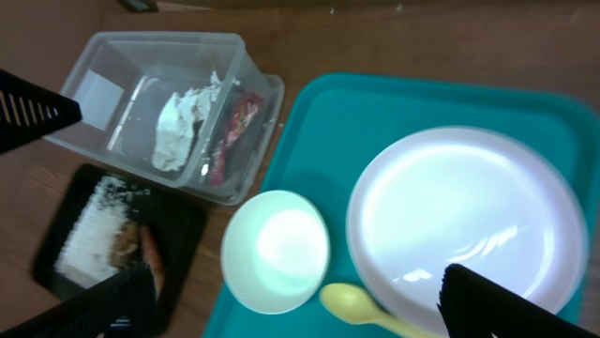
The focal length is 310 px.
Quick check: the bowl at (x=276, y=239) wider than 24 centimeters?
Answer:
no
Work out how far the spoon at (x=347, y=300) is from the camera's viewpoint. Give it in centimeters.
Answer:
28.9 centimeters.
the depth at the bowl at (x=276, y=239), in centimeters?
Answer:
Estimated at 34.2 centimeters.
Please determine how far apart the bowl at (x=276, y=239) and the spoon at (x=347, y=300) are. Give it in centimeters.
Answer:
About 10.0 centimeters.
